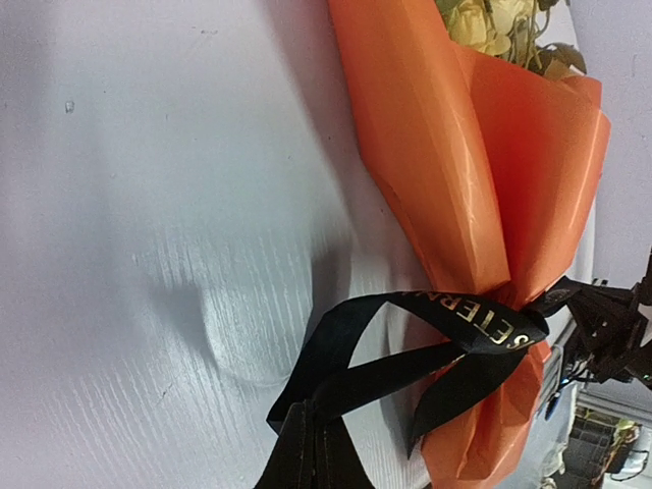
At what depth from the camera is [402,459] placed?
22.7 cm

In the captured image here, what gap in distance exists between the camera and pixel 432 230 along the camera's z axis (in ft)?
0.46

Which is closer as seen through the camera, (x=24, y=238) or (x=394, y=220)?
(x=24, y=238)

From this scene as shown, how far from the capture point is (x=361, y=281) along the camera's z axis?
0.595 feet

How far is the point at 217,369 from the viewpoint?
0.14 meters

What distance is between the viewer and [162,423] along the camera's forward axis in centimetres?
12.6

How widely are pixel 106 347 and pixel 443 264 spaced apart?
14.6 cm

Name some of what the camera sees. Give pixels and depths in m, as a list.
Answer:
- ribbon (479, 324): 0.122 m

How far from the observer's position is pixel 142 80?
0.11 metres

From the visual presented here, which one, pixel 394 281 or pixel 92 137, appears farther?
pixel 394 281

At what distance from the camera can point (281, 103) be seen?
146 millimetres

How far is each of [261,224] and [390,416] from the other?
6.18 inches

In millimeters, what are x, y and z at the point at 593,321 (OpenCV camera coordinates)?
(277, 83, 265)

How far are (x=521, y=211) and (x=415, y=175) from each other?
5.8 cm

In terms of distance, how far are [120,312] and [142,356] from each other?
2.0 cm

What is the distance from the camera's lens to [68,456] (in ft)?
0.33

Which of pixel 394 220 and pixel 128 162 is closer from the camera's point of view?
pixel 128 162

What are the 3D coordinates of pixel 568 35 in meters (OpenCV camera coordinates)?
(0.451, -0.364, 0.433)
